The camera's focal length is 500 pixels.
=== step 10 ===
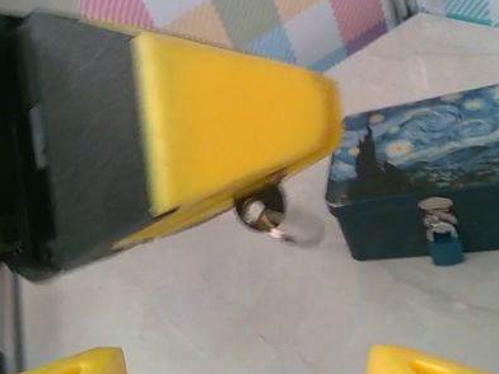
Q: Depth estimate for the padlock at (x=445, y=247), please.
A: 40.3 cm
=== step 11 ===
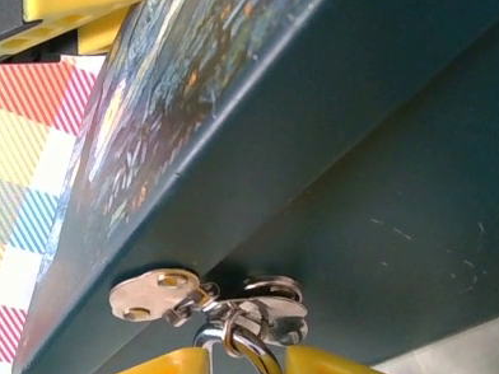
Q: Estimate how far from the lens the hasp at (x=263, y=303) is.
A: 9.0 cm
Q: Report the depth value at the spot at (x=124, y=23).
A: 18.2 cm
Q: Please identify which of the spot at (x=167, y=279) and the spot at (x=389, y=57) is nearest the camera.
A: the spot at (x=389, y=57)
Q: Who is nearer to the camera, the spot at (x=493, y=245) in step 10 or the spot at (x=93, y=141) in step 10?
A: the spot at (x=93, y=141) in step 10
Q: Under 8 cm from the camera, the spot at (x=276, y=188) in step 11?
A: yes
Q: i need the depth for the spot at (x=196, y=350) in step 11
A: 8.7 cm
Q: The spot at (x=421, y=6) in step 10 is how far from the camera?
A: 80.8 cm
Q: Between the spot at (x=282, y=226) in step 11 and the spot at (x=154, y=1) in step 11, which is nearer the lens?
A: the spot at (x=282, y=226) in step 11
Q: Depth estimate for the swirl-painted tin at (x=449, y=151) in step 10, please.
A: 40.6 cm
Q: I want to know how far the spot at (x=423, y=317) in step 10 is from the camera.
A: 39.0 cm
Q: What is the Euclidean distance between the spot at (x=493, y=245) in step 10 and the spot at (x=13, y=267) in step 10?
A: 37.4 cm
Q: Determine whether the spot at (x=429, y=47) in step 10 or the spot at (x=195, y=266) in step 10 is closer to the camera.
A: the spot at (x=195, y=266) in step 10
